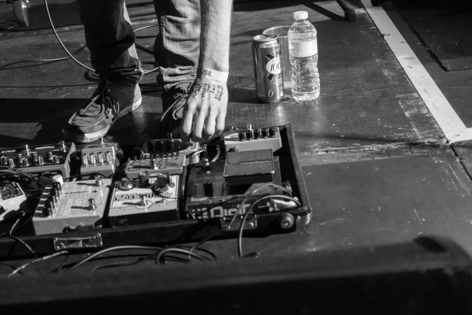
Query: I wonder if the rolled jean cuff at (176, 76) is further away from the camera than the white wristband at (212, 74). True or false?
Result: True
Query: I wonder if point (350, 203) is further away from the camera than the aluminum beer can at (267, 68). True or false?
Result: False
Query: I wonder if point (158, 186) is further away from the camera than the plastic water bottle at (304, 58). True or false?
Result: False
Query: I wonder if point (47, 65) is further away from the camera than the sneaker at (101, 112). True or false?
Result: True
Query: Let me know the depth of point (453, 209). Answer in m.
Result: 1.41
